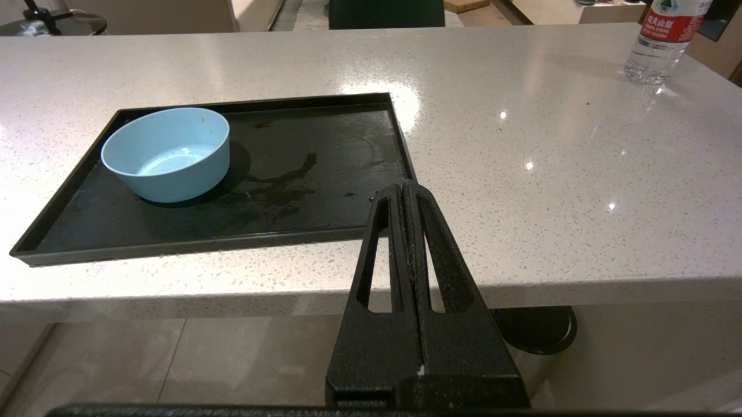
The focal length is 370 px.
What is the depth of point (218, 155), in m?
0.374
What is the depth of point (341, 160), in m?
0.422
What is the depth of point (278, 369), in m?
1.114
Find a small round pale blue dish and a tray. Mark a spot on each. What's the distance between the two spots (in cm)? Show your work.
Small round pale blue dish: pixel (166, 152), depth: about 42.8 cm
Tray: pixel (317, 149), depth: about 43.5 cm
Offset in the image plane: about 17.5 cm
Depth offset = 43.5 - 42.8 = 0.7 cm
Straight-line distance = sqrt(offset in the image plane^2 + depth offset^2) = sqrt(17.5^2 + 0.7^2) = 17.5 cm
